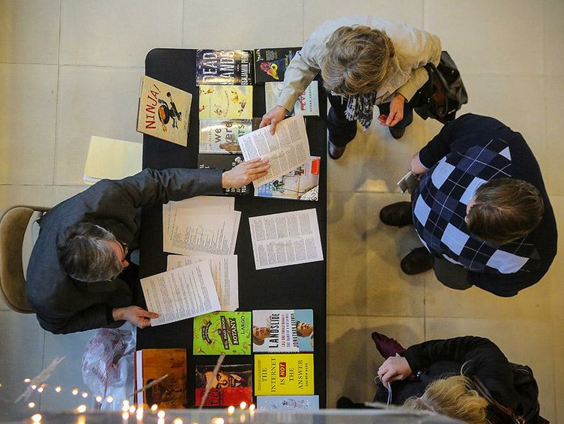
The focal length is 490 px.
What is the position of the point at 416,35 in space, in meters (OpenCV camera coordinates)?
(0.49, -0.64, 1.76)

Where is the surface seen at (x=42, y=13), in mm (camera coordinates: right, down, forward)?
(-1315, -1089, 2659)

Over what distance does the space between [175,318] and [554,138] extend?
7.28 ft

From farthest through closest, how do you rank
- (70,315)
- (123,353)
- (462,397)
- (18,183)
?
(18,183), (123,353), (70,315), (462,397)

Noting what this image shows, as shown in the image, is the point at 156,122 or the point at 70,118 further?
the point at 70,118

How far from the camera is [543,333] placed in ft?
8.46

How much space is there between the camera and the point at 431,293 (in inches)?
102

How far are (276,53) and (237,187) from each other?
1.91ft

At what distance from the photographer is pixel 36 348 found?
2534 mm

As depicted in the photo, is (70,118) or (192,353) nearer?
(192,353)

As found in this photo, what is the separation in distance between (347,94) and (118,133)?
1433 millimetres

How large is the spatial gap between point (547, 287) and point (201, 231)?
189 cm

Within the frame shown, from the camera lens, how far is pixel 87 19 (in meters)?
2.67

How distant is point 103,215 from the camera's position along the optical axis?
1792 millimetres

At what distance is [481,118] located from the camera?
1.75 m

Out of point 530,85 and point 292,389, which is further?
point 530,85

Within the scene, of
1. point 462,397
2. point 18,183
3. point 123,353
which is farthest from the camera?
point 18,183

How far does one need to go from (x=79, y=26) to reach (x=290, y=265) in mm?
1838

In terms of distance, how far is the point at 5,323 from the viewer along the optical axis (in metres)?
2.54

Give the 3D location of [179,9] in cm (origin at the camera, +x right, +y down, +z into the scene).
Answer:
(-57, -112, 269)

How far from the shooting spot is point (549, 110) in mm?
2673

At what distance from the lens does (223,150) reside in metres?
1.97

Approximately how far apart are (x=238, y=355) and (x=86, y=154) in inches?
56.6
